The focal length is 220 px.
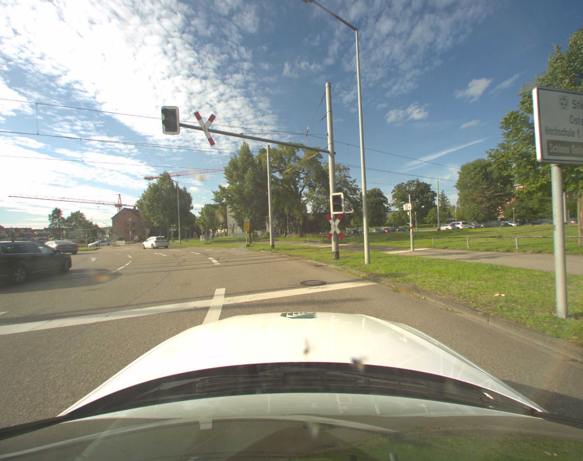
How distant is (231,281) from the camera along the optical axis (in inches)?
269

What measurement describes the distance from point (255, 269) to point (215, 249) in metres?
15.3

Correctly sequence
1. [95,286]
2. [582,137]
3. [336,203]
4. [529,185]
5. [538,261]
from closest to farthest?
[582,137]
[95,286]
[538,261]
[529,185]
[336,203]

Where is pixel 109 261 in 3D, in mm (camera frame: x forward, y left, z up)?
(13942, 11885, -2037)

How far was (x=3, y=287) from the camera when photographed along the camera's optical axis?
6711 mm

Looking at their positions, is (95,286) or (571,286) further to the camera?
(95,286)

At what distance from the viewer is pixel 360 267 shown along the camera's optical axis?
789 centimetres

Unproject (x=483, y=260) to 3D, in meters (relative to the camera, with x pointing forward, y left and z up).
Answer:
(8.57, -7.37, -1.22)

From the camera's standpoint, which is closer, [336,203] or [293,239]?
[293,239]

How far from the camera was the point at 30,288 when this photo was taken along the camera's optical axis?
6831 mm

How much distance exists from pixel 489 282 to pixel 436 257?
14.5ft

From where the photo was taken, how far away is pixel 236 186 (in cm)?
2163

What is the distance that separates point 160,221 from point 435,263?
41.3 metres

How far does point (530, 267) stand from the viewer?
702 centimetres

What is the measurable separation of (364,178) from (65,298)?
10011mm

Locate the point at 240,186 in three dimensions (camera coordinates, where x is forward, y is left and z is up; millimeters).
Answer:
(23251, 5887, 4488)

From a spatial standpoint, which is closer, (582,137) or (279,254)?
(582,137)

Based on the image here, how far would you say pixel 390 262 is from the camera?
847cm

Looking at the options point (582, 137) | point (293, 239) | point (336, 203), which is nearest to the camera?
point (582, 137)

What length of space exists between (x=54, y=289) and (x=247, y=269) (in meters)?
5.79

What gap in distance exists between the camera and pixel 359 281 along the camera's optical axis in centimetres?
636

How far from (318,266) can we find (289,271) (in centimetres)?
160

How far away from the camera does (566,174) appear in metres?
10.1
